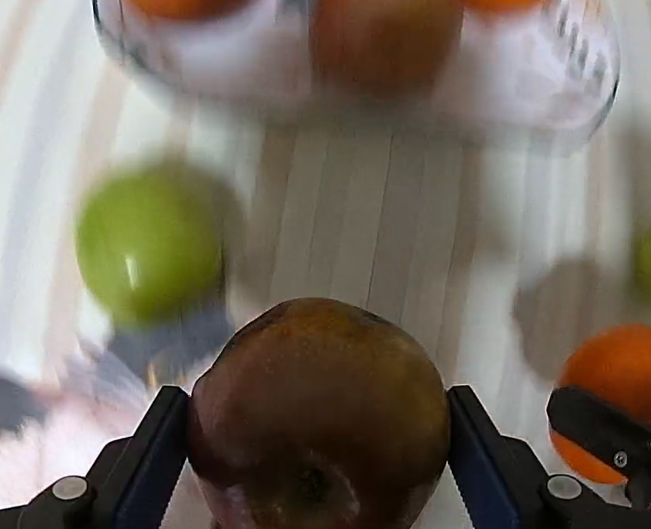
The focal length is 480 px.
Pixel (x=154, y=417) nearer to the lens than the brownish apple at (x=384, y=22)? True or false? true
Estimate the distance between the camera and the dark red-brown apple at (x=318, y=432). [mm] 87
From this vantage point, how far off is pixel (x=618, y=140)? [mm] 265
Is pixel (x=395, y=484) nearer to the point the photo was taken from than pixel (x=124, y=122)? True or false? true
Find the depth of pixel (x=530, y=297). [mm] 242
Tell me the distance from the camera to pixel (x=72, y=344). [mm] 192
